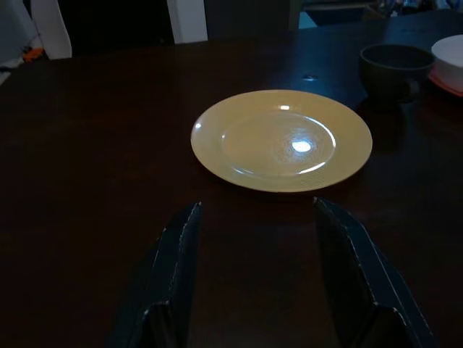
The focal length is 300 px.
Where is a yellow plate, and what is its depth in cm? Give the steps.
Pixel: (280, 139)
Edge pixels: (191, 141), (372, 141)
Size in the image = 372 − 191 = 181 px
Physical size ≈ 20.3 cm
Distance from the camera = focal length × physical size / size in the image = 300 × 20.3 / 181 = 33.6 cm
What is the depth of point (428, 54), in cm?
38.9
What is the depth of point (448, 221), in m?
0.27
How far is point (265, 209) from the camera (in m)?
0.29
